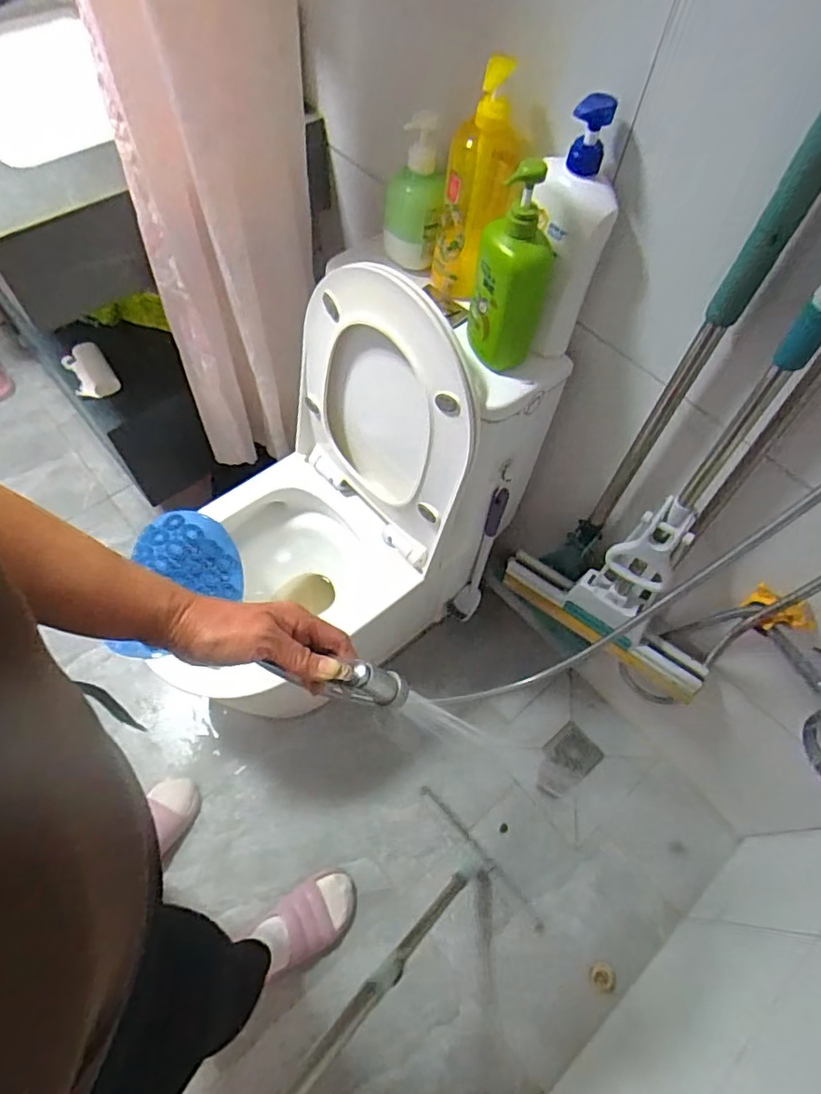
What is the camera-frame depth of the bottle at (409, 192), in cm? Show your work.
Edges: (427, 111), (401, 268)
Real span parallel to the image plane ≈ 21.9 cm
Span in the image = √((427 - 401)² + (268 - 111)²) = 159 px
Focal length ≈ 580 px
Distance = focal length × real span / span in the image = 580 × 21.9 / 159 = 79.9 cm
